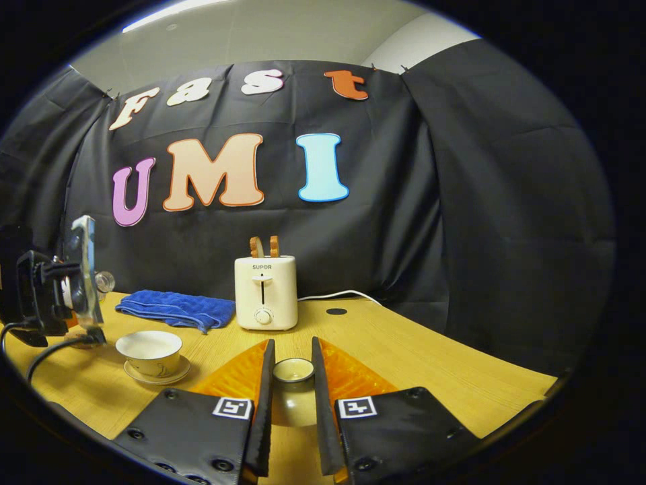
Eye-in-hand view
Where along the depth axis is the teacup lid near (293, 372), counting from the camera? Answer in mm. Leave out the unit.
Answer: 109
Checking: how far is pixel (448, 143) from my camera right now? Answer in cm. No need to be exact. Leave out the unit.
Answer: 70
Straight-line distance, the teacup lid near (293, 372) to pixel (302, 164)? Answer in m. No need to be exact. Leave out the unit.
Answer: 0.84
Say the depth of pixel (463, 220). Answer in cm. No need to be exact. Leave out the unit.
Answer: 67
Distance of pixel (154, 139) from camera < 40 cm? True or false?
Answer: False.
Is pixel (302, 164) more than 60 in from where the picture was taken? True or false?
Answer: False.
